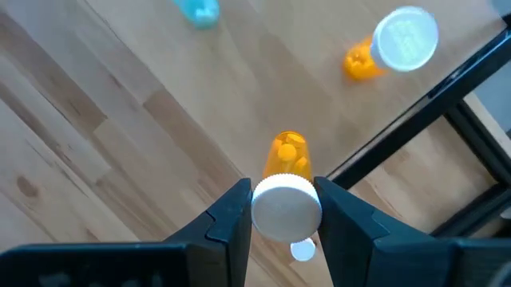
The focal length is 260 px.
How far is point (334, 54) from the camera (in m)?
0.174
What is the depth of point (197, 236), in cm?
6.1
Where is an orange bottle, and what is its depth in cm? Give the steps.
Position in the image: (288, 160)
Endpoints: (268, 154), (309, 157)
Apparent size = √((309 − 268)² + (157 − 154)²) = 41 px
Real size ≈ 2.1 cm
Depth = focal length × real size ÷ apparent size = 260 × 2.1 ÷ 41 = 13.3 cm
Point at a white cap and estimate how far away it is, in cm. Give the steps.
Position in the image: (286, 206)
Endpoints: (286, 174), (286, 241)
Apparent size = 241 − 174 = 67 px
Real size ≈ 2.5 cm
Depth = focal length × real size ÷ apparent size = 260 × 2.5 ÷ 67 = 9.7 cm
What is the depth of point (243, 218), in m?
0.076
